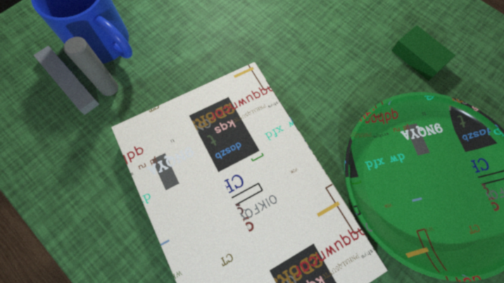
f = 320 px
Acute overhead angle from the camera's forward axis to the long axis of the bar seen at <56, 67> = 47°
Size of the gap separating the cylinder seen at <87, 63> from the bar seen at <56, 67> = 0.010 m
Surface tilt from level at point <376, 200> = 0°
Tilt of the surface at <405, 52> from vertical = 0°
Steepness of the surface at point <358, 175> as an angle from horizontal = 21°
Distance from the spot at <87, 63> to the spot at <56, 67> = 0.088 m
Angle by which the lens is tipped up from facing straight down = 20°
